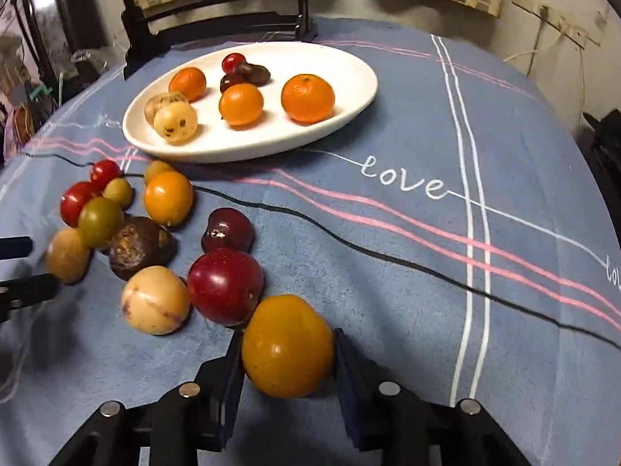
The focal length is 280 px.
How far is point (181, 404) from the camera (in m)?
0.068
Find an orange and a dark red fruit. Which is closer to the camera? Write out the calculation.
Orange: pixel (288, 346), depth ≈ 9.5 cm
Dark red fruit: pixel (225, 282), depth ≈ 12.6 cm
Comparison: 9.5 < 12.6
Closer: orange
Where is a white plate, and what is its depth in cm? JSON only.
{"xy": [355, 83], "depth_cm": 22.4}
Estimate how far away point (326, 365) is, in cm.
10.1
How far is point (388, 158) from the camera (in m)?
0.193
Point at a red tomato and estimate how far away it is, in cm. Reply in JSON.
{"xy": [80, 193], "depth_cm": 17.2}
